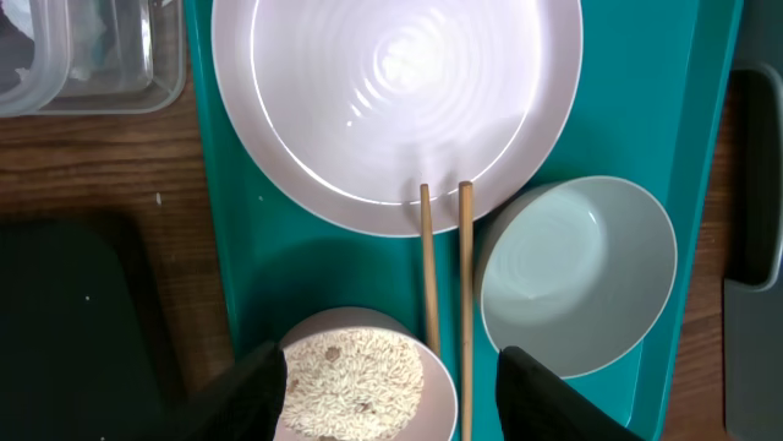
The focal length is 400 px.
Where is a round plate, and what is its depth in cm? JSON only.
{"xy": [393, 96], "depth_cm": 21.5}
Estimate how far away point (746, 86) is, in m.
0.250
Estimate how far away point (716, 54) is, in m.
0.238
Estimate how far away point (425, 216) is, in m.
0.209
